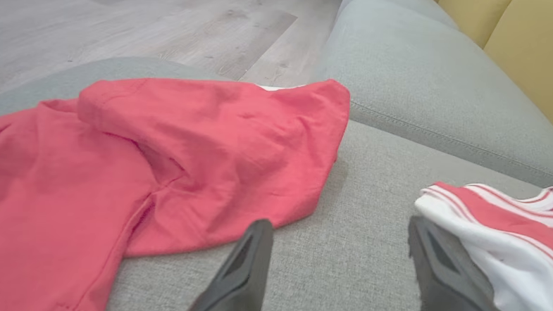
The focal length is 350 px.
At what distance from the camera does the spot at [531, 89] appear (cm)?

approximately 91.8 cm

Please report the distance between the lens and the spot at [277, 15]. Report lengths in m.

approximately 2.163 m

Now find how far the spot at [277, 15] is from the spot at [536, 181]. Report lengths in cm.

approximately 190.5 cm

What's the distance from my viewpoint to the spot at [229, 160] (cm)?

approximately 21.0 cm

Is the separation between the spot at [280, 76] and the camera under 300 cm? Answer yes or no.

yes

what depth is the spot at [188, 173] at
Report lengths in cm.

approximately 20.6 cm

